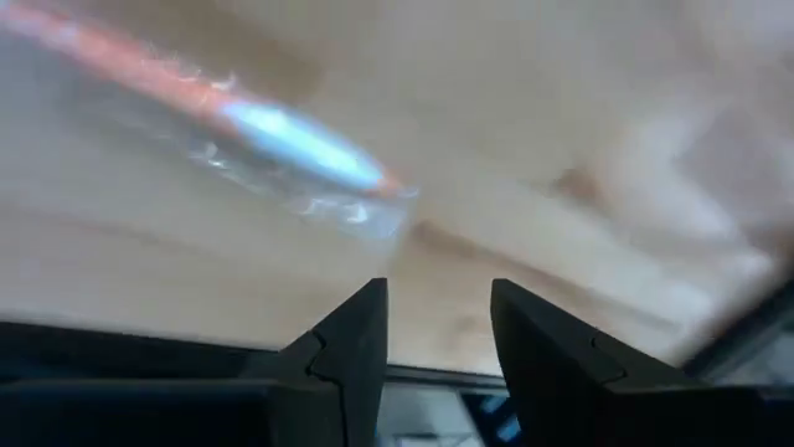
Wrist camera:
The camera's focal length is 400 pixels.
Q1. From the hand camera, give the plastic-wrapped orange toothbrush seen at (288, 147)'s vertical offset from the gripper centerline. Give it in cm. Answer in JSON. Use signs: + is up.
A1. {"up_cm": 3.2}

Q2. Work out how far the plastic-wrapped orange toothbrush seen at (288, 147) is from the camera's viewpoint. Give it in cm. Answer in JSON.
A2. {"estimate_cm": 15.5}

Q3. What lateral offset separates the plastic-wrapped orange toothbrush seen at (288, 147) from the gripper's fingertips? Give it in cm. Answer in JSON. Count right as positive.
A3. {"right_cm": -5.3}

